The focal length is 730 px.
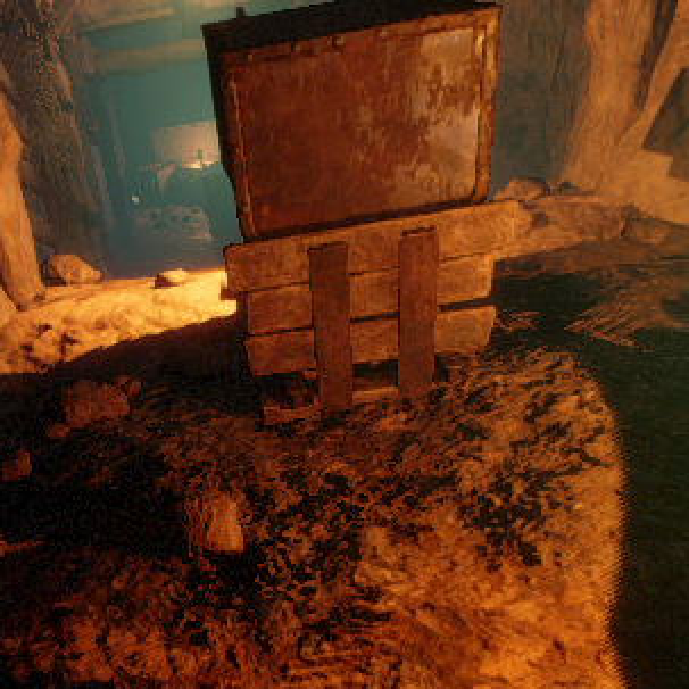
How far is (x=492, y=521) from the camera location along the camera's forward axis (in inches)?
106

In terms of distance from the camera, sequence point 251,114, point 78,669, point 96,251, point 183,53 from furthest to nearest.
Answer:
point 183,53 > point 96,251 > point 251,114 > point 78,669

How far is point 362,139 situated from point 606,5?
2.80 meters

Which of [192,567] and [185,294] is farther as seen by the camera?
[185,294]

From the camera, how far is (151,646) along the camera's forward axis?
212 cm

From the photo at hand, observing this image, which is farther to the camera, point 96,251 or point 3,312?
point 96,251

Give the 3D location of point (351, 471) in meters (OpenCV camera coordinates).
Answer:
(0.02, 0.53, 2.99)

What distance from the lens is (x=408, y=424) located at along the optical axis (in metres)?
3.32

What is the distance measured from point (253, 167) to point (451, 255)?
35.2 inches

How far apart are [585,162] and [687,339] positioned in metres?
2.12

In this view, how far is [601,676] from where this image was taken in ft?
6.92

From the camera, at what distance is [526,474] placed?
285 cm

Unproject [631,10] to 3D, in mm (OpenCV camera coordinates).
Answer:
(1621, -1907, 5106)

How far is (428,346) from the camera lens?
338 centimetres

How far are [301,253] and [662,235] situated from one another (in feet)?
8.87

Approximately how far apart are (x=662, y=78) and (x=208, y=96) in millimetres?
18032

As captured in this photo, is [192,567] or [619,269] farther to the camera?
[619,269]

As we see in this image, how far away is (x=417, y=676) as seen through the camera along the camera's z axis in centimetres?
206

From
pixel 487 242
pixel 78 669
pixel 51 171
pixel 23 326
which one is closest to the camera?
pixel 78 669

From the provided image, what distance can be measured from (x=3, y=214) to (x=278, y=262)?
245 cm

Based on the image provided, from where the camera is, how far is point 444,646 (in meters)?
2.15

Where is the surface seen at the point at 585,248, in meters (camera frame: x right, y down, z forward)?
(1.42, -0.53, 4.96)

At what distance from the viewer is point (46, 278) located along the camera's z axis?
5.14 meters
